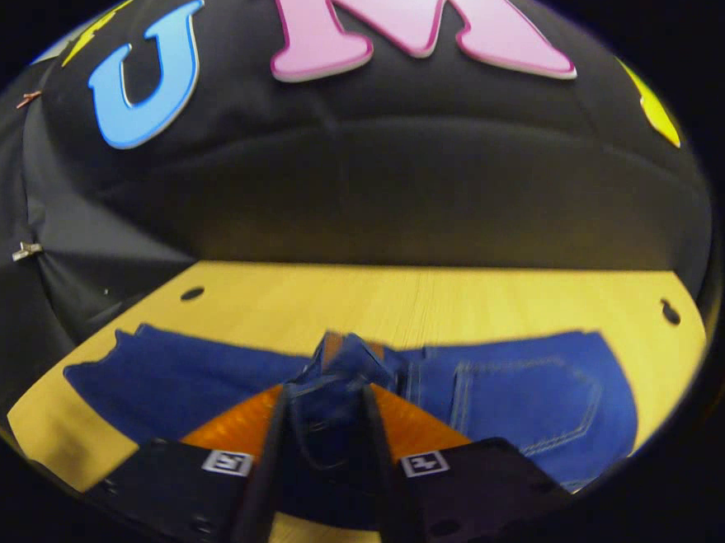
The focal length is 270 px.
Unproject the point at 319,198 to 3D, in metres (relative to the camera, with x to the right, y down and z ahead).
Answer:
(-0.059, -0.117, 0.357)

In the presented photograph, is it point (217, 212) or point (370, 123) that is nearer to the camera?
point (370, 123)

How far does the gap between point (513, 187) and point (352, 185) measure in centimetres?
21.2

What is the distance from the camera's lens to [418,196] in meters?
0.32

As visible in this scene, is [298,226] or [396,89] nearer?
[396,89]

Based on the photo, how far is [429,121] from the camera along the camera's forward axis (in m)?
0.25

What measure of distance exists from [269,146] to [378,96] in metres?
0.16

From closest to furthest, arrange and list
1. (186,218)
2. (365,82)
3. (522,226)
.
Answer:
(365,82) → (522,226) → (186,218)

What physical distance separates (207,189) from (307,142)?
211 mm

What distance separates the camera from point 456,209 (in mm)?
324

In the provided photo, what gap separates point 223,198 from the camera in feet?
1.25

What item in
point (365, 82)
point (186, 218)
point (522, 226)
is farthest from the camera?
point (186, 218)

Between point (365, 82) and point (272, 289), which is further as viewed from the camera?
point (272, 289)

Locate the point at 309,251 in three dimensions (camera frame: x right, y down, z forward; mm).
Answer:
(-87, -38, 432)

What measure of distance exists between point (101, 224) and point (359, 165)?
2.440 ft

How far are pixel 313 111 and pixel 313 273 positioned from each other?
278mm

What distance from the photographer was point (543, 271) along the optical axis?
0.36 meters

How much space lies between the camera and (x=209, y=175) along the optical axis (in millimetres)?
353

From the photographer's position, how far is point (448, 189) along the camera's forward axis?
1.002ft

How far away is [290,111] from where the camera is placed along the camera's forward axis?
0.27m

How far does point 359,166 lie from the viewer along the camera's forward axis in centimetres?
31.1

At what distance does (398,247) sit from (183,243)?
46.4 centimetres

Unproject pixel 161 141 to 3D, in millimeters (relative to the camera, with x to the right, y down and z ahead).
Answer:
(-343, -268, 309)
